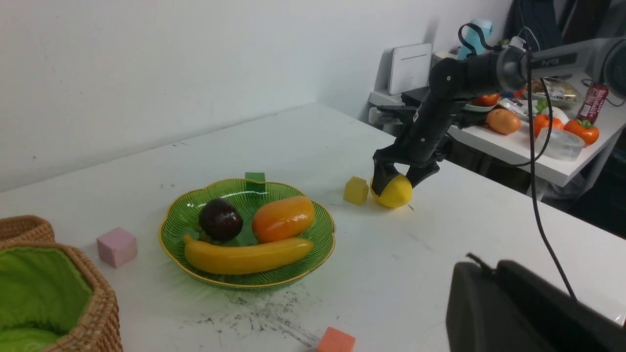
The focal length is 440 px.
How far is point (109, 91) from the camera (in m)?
0.752
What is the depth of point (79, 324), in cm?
36.8
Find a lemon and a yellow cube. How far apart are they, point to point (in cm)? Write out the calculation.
Lemon: at (396, 194), depth ~ 78.8 cm
Yellow cube: at (355, 192), depth ~ 80.5 cm
Offset in the image plane ~ 7.3 cm
Depth offset = 80.5 - 78.8 = 1.7 cm
Total distance = sqrt(offset in the image plane**2 + depth offset**2) = sqrt(7.3**2 + 1.7**2) = 7.5 cm
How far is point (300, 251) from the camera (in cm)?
61.4
